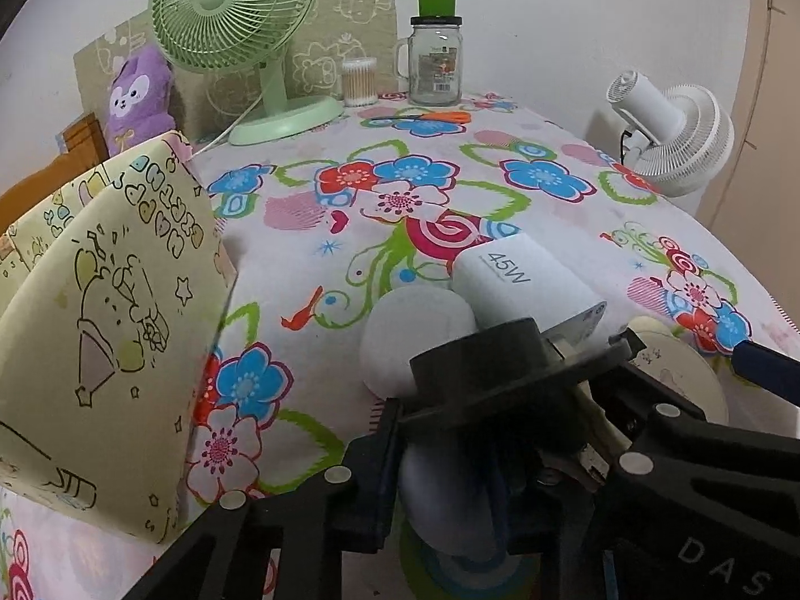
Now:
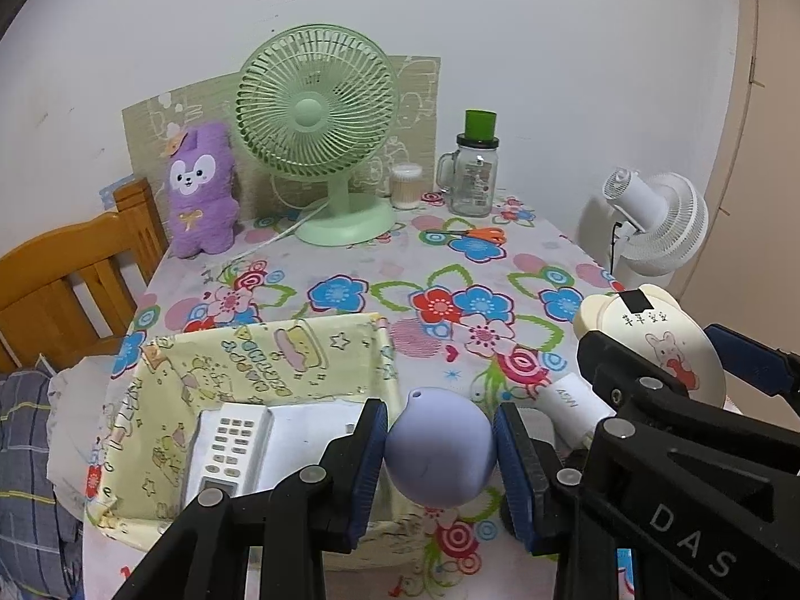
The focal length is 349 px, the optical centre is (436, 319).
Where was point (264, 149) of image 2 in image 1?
[178, 47]
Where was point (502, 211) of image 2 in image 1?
[475, 102]
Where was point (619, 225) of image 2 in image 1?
[628, 135]
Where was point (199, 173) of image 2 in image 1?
[133, 94]
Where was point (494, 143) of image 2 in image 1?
[456, 20]
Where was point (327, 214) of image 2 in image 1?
[262, 114]
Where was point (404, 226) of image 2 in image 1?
[347, 117]
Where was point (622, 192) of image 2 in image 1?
[628, 93]
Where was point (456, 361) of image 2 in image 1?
[343, 231]
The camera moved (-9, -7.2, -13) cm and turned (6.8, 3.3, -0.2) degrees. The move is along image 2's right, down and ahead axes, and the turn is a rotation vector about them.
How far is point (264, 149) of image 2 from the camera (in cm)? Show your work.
Same point in image 1: (178, 47)
Lens distortion: too large to triangulate
Depth by eye ~ 36.7 cm
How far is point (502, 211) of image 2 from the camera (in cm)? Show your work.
Same point in image 1: (475, 102)
Lens distortion: too large to triangulate
Depth by eye ~ 62.6 cm
